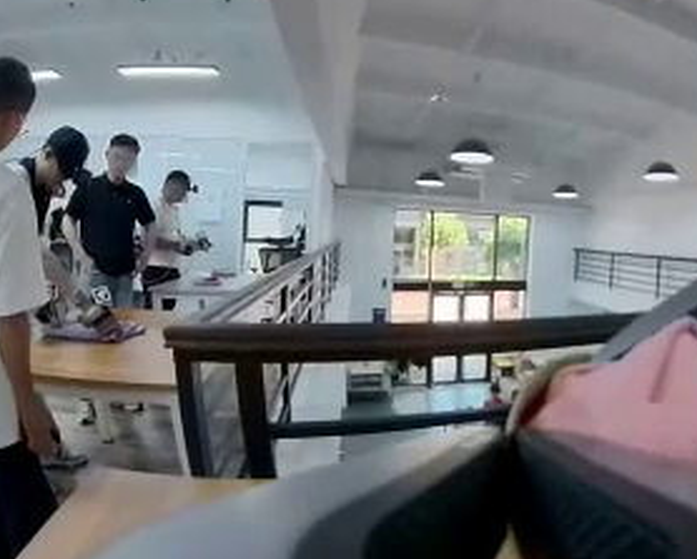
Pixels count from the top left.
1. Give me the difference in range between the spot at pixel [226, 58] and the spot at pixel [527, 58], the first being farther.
1.04 m
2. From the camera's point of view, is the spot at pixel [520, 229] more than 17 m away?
No
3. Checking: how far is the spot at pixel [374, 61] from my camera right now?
5.22 m
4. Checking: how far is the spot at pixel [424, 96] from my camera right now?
5.65 m
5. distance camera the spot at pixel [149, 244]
3.06 m
